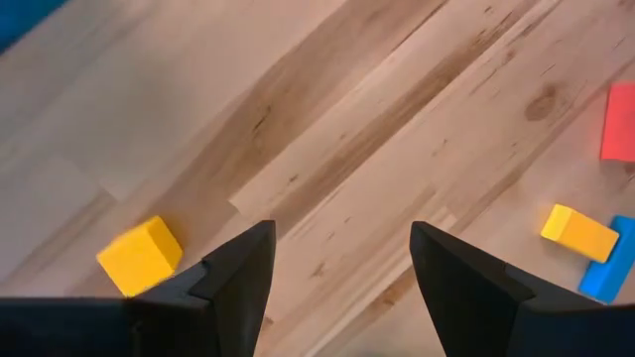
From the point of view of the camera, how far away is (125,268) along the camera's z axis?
176mm

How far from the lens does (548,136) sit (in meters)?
0.256

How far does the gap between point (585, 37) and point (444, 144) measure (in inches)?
5.61

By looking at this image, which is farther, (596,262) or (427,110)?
(596,262)

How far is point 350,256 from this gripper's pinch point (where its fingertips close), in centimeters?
13.5

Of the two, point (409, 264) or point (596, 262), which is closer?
point (409, 264)

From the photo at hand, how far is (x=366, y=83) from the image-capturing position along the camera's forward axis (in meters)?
0.218

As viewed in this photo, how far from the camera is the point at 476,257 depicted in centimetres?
7.9

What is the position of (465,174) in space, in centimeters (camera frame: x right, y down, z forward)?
(11.2, -0.6, 24.6)

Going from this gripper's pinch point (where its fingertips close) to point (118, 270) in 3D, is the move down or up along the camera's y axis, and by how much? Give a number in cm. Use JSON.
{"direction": "down", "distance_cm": 3.0}

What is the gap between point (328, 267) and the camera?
0.237 meters

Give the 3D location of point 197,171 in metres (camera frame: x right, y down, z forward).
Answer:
(-0.078, -0.007, 0.206)

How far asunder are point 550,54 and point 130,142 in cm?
30.5

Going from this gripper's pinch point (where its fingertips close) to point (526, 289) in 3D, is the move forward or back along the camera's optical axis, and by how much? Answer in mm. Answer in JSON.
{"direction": "back", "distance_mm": 46}

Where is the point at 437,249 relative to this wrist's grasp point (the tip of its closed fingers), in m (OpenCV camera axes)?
(0.022, 0.000, -0.021)

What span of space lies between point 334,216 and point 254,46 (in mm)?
125

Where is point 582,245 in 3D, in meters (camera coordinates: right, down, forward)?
(0.219, 0.053, 0.264)

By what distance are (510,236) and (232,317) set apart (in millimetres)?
269

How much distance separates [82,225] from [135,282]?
0.187 ft

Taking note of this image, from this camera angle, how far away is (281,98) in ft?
0.683

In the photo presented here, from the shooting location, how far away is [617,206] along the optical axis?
0.285m

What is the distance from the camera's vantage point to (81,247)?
0.658 feet

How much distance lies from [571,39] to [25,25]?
1.187 feet

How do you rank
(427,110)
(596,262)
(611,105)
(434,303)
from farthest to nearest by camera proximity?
(596,262)
(611,105)
(427,110)
(434,303)

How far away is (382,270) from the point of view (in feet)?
0.810

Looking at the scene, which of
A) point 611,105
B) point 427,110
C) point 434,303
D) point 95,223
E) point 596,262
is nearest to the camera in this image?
point 434,303

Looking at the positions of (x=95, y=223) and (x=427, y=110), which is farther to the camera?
(x=427, y=110)
